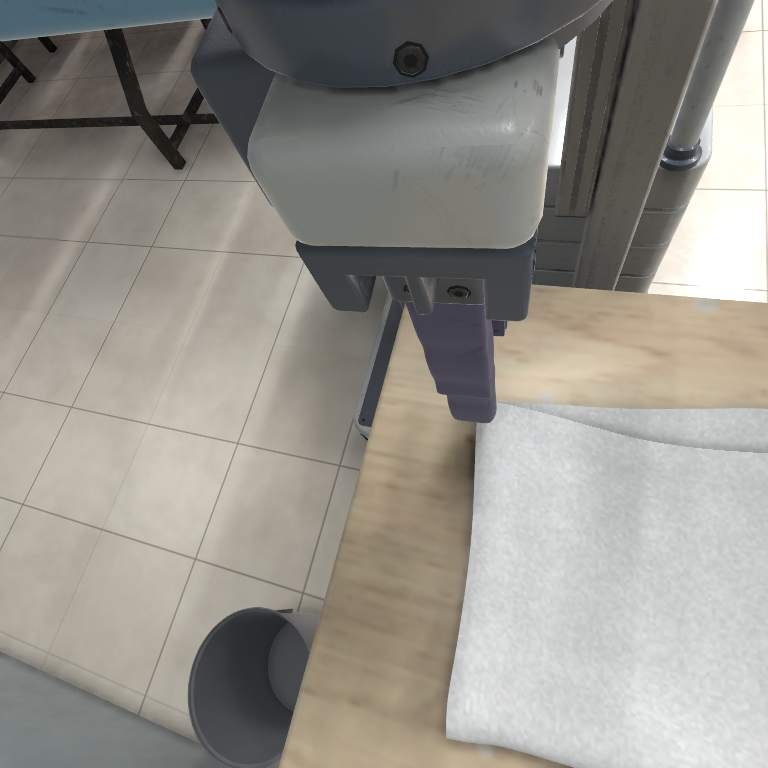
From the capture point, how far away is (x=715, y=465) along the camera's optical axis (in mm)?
226

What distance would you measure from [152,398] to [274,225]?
27.22 inches

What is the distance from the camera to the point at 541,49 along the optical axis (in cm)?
5.7

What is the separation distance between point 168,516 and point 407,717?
4.019 feet

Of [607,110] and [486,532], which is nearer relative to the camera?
[486,532]

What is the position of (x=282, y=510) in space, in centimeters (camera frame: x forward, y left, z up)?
(120.9, 25.9, -32.3)

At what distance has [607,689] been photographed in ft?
0.665

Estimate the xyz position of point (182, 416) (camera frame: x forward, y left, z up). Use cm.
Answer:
(139.4, 59.3, -9.6)

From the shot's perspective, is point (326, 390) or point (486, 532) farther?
point (326, 390)

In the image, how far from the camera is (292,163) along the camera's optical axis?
61 millimetres

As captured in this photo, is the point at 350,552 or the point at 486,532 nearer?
the point at 486,532

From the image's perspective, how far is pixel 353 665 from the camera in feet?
0.784

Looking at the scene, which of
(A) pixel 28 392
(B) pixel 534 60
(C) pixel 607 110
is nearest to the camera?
(B) pixel 534 60

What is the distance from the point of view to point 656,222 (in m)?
0.702

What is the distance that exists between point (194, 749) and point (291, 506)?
0.536 m

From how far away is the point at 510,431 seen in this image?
0.256 m

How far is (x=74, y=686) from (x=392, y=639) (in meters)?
1.337

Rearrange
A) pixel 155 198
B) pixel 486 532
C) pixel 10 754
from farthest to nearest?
pixel 155 198, pixel 10 754, pixel 486 532

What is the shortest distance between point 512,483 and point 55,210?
2326 millimetres

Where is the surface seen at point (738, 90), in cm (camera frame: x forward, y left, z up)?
(138.0, -103.3, 85.5)

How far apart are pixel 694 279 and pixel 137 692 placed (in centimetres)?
168.7

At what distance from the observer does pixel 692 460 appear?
0.230 meters

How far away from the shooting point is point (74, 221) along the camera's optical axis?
187.6 centimetres
